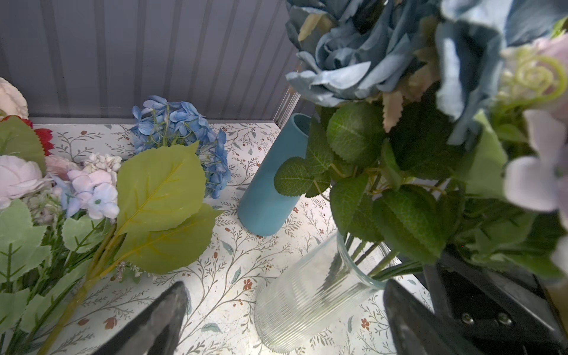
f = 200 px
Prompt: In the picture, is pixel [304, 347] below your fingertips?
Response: yes

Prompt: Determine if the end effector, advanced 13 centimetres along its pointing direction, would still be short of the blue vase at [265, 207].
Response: yes

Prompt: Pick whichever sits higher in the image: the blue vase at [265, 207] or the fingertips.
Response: the blue vase at [265, 207]

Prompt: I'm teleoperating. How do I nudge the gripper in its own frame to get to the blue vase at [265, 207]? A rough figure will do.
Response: left by 3 centimetres, down by 11 centimetres, forward by 22 centimetres

